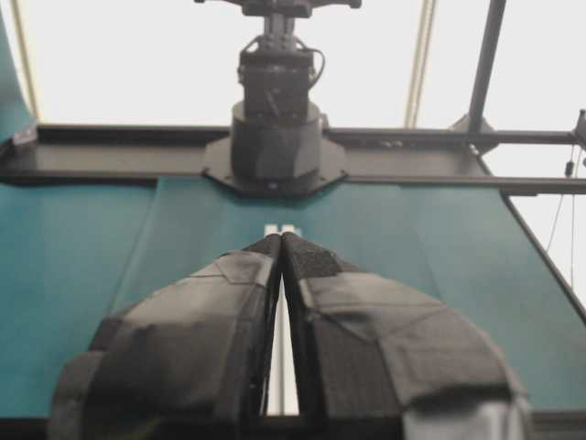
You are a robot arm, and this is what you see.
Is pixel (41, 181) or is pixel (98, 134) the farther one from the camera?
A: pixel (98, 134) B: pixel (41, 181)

A: pixel (98, 134)

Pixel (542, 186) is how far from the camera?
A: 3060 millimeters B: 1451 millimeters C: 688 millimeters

C: 688 millimeters

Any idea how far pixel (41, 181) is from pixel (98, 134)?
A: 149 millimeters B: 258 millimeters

A: 149 millimeters

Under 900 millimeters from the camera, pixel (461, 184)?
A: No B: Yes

B: Yes

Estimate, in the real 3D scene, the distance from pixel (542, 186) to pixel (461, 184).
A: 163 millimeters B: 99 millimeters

B: 99 millimeters

